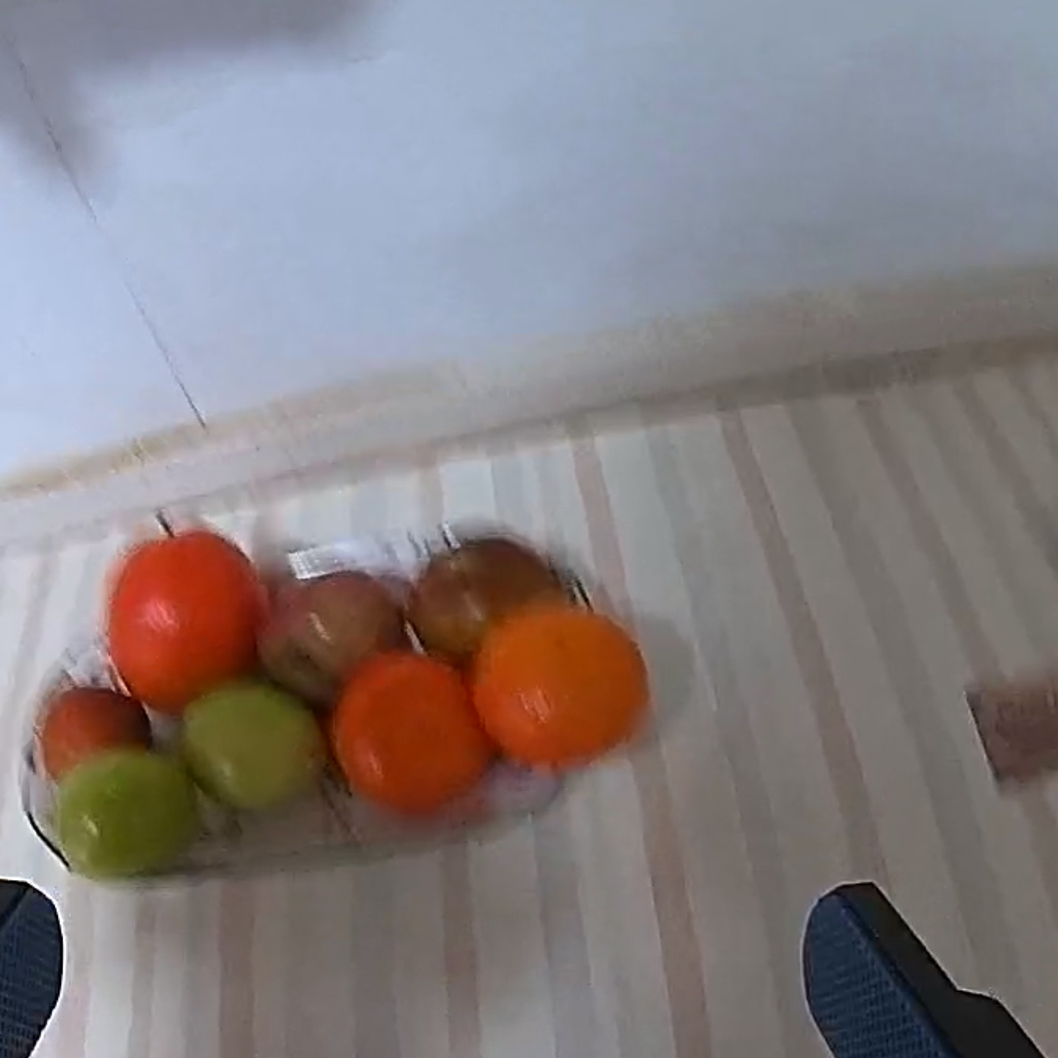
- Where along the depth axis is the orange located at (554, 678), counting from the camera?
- 0.351 metres.
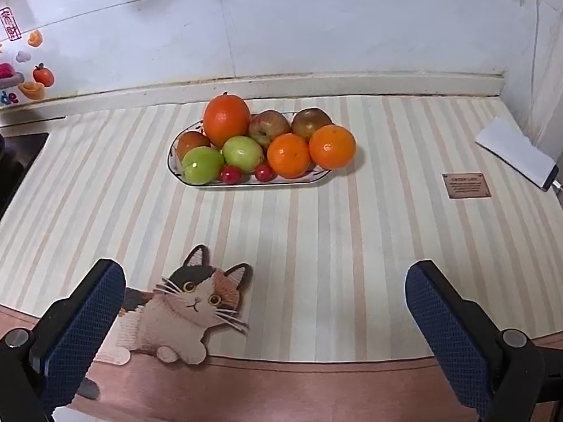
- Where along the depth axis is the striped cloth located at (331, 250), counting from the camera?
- 0.442 metres.
